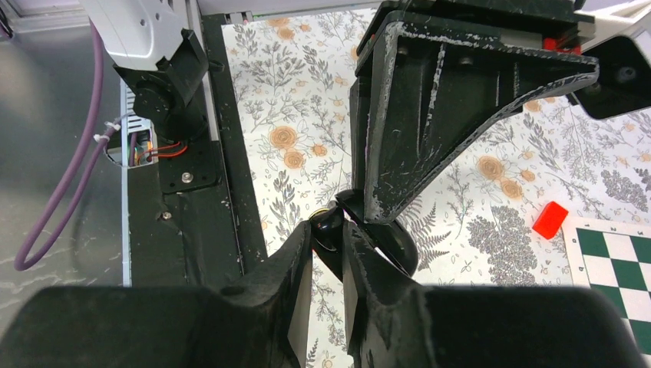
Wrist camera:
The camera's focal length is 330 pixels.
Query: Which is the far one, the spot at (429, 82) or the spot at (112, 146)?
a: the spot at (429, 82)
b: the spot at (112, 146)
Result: b
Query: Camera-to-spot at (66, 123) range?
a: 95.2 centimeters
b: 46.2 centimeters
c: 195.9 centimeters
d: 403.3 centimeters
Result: b
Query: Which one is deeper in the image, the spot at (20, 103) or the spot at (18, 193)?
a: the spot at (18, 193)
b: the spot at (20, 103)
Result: b
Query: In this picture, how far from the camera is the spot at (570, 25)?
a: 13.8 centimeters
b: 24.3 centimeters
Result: a
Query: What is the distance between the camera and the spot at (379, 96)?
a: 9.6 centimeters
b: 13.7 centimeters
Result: b
